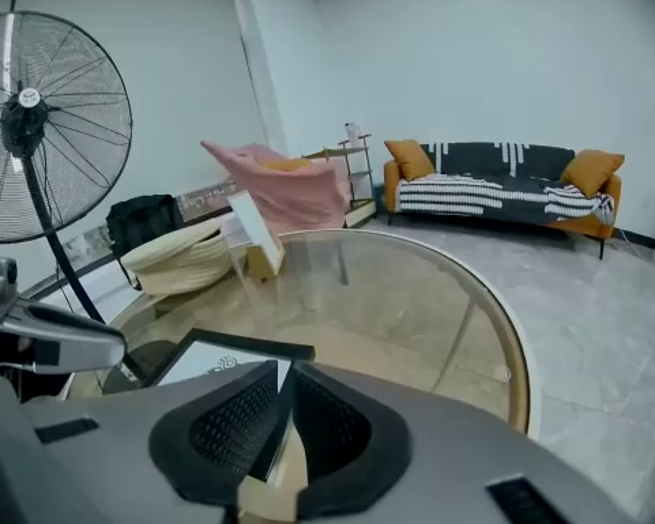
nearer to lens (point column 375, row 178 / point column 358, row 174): point column 358, row 174
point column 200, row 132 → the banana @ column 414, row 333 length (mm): no banana visible
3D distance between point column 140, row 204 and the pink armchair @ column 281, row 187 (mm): 784
